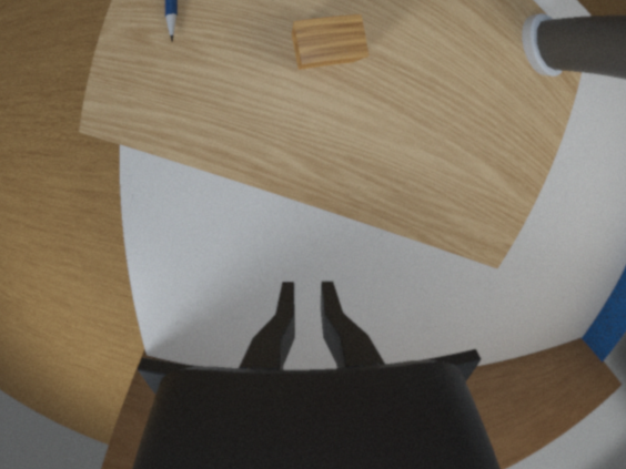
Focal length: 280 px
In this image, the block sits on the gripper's right.
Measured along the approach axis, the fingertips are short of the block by 0.146 m.
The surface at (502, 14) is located 0.399 m from the end effector's fingertips.
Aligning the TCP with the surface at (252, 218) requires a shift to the left.
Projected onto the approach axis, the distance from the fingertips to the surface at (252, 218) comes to 0.191 m.
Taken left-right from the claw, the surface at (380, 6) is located 0.083 m right.
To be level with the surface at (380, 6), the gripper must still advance 0.206 m.
